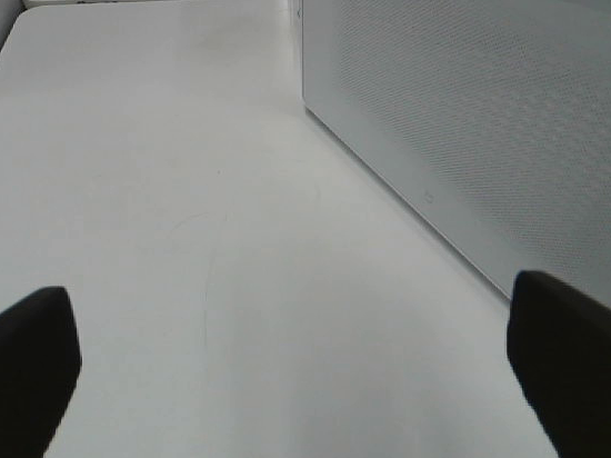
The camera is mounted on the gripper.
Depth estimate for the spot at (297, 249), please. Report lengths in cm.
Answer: The camera sees the spot at (297, 249) at a depth of 44 cm.
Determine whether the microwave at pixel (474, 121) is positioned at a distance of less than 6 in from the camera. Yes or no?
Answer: no
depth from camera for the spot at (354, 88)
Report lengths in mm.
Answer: In camera coordinates, the spot at (354, 88) has a depth of 449 mm.
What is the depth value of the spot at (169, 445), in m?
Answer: From the lens, the spot at (169, 445) is about 0.35 m away.
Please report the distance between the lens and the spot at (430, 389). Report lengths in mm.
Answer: In this image, the depth of the spot at (430, 389) is roughly 373 mm.
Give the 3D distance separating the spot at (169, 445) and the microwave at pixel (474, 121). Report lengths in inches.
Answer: In the real scene, the spot at (169, 445) and the microwave at pixel (474, 121) are separated by 11 in, point to point.
